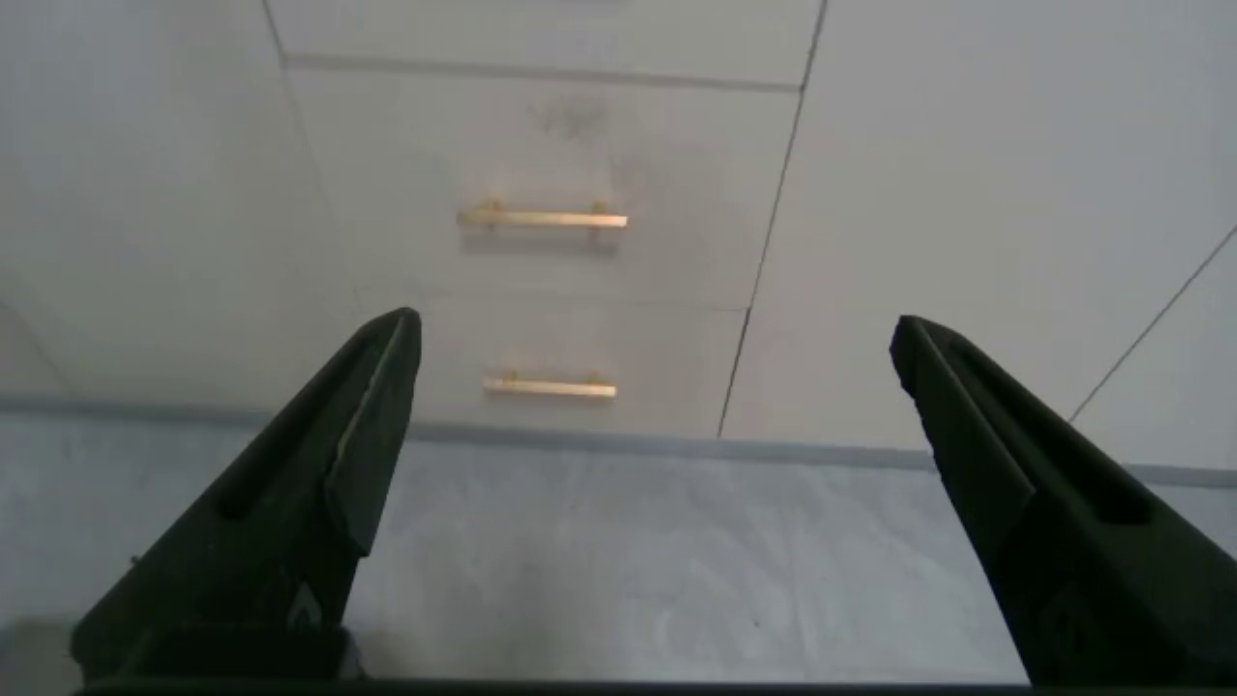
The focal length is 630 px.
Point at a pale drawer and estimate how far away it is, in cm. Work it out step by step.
Position in the image: (706, 39)
Opposite edges: (281, 43), (810, 43)
Size in the image = 810 - 281 = 529 px
Actual size ≈ 40.7 cm
Distance from the camera = focal length * actual size / size in the image = 630 * 40.7 / 529 = 48.5 cm
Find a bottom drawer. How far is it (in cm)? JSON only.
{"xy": [505, 348], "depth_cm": 73.7}
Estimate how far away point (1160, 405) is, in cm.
79.4
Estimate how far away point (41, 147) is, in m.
0.55
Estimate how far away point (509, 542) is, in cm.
78.1
